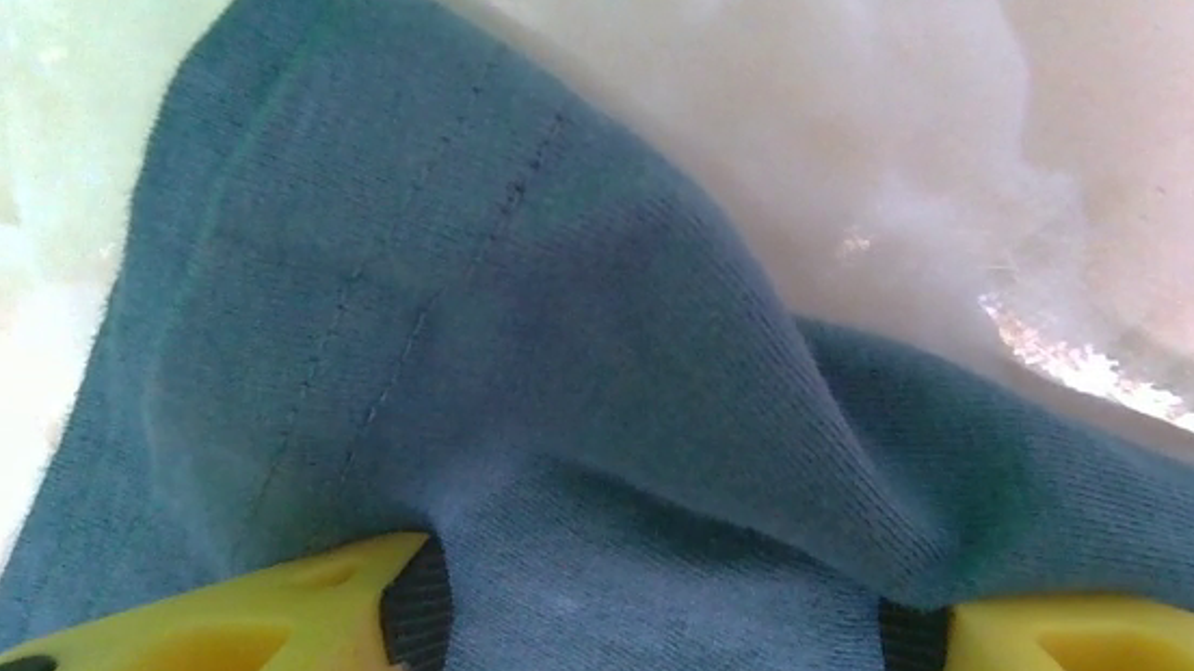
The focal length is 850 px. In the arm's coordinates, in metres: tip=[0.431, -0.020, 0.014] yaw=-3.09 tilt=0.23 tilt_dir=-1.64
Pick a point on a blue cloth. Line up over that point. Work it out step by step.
Blue cloth: pixel (418, 295)
Going straight down, the gripper lands at: (663, 575)
Error right in the picture ≈ -0.023 m
Error up in the picture ≈ 0.033 m
Picture right, in the arm's axes = (cos(yaw), sin(yaw)) = (cos(-3.09), sin(-3.09)) = (-0.999, -0.052)
Picture up, in the arm's axes = (-sin(yaw), cos(yaw)) = (0.052, -0.999)
Move = error right × picture right + error up × picture up = -0.023 × (-0.999, -0.052) + 0.033 × (0.052, -0.999) = (0.025, -0.032) m
New position = tip + move = (0.431, -0.020) + (0.025, -0.032) = (0.456, -0.052) m
Distance to move = √(0.025² + (-0.032)²) = 0.041 m
Lined up to begin with (within 0.02 m)? 0.041 ≥ 0.02, so no
